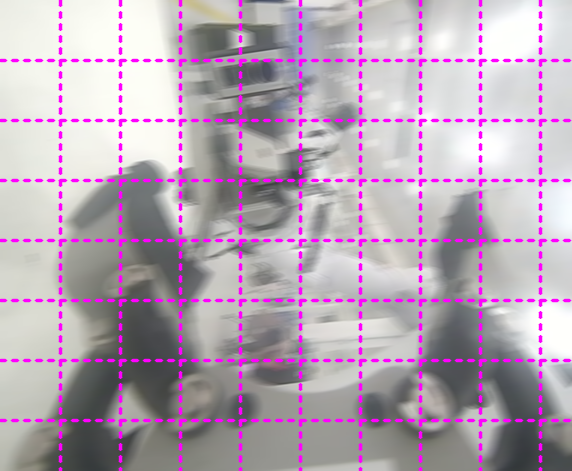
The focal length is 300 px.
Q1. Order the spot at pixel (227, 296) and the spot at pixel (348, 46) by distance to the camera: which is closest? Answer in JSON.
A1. {"value": "spot at pixel (227, 296)"}

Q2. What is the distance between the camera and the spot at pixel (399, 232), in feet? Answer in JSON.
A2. {"value_ft": 20.8}

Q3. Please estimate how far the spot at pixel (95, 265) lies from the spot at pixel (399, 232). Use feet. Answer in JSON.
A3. {"value_ft": 22.1}

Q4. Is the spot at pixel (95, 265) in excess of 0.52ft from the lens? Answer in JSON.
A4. {"value": false}

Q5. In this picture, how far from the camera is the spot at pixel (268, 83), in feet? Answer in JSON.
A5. {"value_ft": 0.8}

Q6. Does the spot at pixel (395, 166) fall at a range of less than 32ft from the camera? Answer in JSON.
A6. {"value": true}

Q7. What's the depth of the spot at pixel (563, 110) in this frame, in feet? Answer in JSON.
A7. {"value_ft": 11.0}

